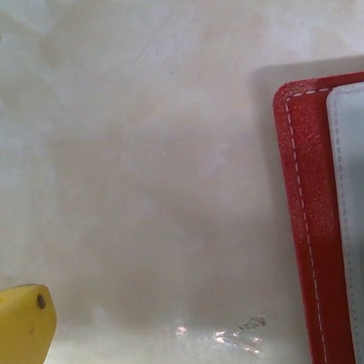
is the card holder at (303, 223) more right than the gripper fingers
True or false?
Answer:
True.
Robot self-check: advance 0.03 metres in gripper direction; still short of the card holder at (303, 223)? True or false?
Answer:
False.
